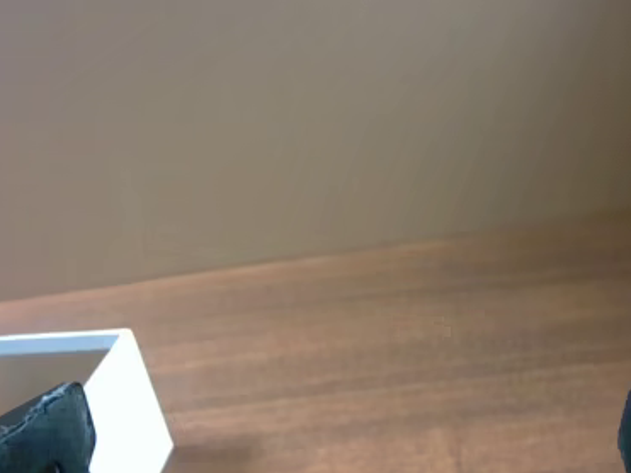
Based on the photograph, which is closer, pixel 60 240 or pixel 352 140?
pixel 352 140

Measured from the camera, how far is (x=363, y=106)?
56.9 cm

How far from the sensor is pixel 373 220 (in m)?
0.628

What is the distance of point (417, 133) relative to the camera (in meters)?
0.582

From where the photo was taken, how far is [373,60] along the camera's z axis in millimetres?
548

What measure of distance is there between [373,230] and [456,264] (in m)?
0.107

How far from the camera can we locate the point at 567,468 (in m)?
0.332

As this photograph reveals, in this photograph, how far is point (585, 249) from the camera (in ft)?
1.825

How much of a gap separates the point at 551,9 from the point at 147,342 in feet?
1.688

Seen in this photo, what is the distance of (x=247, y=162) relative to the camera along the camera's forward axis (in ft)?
1.960

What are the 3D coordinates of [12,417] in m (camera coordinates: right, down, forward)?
(-0.041, 0.025, 0.081)

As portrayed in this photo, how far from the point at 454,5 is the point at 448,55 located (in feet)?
0.157

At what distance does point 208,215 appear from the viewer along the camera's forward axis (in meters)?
0.624

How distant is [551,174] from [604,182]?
0.067m

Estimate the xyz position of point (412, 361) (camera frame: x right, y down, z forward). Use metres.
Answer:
(0.080, 0.101, 0.448)

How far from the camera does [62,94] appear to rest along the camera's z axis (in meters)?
0.565

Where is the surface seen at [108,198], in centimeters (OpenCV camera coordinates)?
(-22.1, -4.2, 61.6)

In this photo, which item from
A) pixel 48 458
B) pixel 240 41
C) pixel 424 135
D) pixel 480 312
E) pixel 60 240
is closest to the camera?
pixel 48 458

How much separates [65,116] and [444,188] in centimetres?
40.3

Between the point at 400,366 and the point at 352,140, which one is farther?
the point at 352,140

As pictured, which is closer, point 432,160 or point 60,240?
point 432,160

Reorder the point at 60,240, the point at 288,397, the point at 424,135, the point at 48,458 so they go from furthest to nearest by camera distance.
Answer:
the point at 60,240 > the point at 424,135 > the point at 288,397 > the point at 48,458

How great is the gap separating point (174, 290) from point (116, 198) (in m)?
0.117
